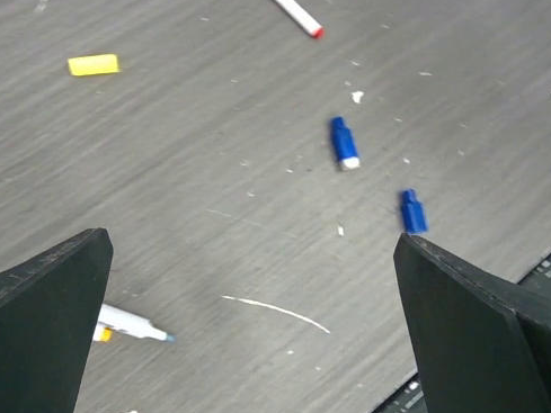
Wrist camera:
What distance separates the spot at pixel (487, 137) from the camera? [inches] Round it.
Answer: 16 inches
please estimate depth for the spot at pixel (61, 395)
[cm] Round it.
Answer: 11 centimeters
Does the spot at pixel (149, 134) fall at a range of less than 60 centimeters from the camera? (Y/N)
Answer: Y
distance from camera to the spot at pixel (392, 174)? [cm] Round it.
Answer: 38 centimeters
